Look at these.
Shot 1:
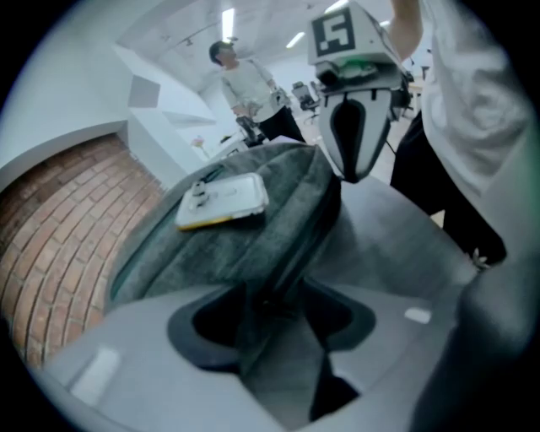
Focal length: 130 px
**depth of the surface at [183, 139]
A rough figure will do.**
88 centimetres.

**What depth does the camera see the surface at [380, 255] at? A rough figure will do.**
The surface at [380, 255] sits about 11 centimetres away.

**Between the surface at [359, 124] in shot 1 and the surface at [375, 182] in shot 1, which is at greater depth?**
The surface at [375, 182] in shot 1 lies farther out.

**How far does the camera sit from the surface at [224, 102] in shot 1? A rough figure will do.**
Roughly 302 centimetres from the viewpoint.

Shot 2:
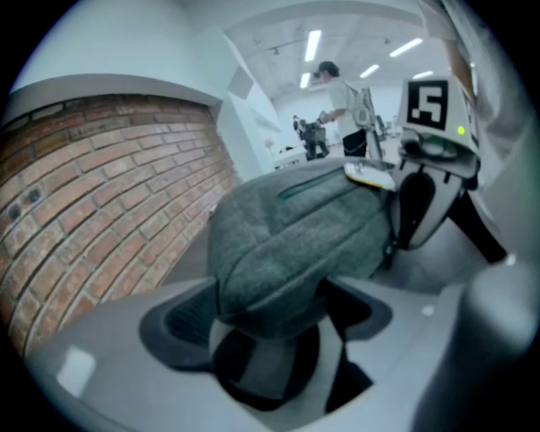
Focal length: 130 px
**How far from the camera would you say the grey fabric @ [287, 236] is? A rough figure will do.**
About 10 centimetres.

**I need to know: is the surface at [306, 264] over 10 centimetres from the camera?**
no

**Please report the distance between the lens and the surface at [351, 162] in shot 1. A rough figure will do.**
Roughly 12 centimetres.

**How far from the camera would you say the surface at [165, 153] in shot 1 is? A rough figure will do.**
The camera is 63 centimetres from the surface at [165, 153] in shot 1.

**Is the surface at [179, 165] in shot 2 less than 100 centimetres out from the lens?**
yes

